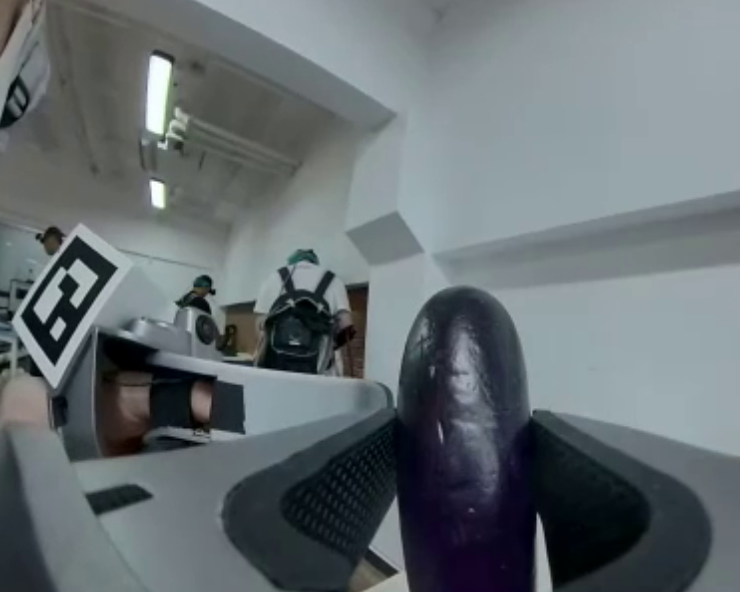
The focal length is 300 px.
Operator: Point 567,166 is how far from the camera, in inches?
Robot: Around 31.5 inches.
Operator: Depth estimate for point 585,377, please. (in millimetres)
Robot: About 823 millimetres from the camera.
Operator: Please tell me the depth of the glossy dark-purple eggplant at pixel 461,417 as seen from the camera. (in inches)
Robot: I'd say 3.7 inches.
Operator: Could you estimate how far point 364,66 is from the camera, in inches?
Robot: Roughly 51.6 inches from the viewpoint.
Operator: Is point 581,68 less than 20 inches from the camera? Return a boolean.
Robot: false
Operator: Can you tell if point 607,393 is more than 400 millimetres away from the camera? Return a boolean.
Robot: true
